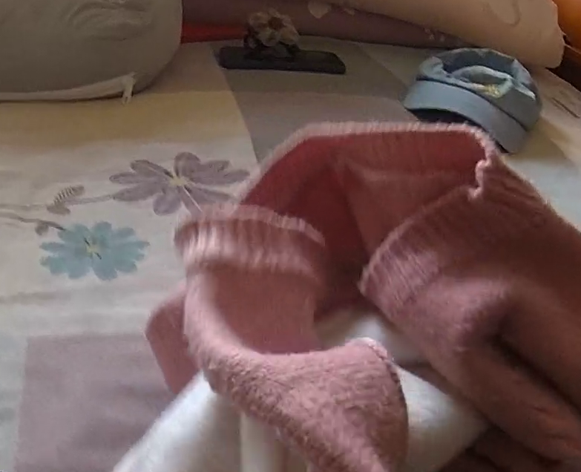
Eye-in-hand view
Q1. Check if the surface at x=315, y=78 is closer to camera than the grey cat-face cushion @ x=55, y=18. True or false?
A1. false

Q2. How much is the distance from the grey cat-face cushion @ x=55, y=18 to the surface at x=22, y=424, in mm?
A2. I get 481 mm.

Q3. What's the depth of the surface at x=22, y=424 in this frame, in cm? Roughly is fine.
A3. It's roughly 24 cm from the lens.

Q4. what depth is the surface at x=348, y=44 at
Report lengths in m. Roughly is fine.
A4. 0.85 m, roughly.

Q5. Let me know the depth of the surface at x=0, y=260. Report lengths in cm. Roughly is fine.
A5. Depth: 34 cm.

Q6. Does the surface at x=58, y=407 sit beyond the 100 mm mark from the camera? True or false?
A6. true

